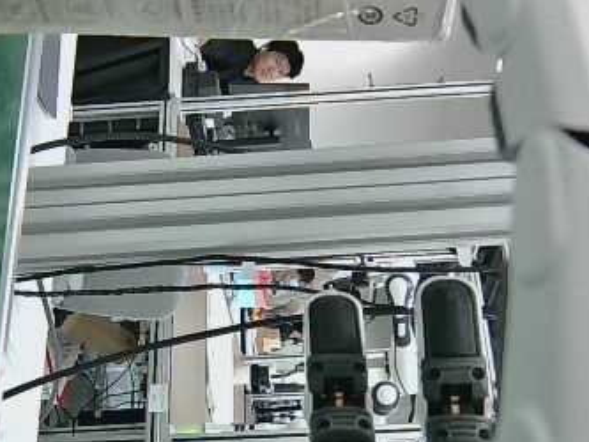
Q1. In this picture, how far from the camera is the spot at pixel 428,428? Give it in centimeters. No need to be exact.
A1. 22

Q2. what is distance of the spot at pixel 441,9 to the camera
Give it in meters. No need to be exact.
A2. 0.27

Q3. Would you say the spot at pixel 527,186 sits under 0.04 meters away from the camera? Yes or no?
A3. no

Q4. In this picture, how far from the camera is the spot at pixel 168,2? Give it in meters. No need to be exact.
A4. 0.27

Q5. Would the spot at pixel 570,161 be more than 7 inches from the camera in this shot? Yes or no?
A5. no

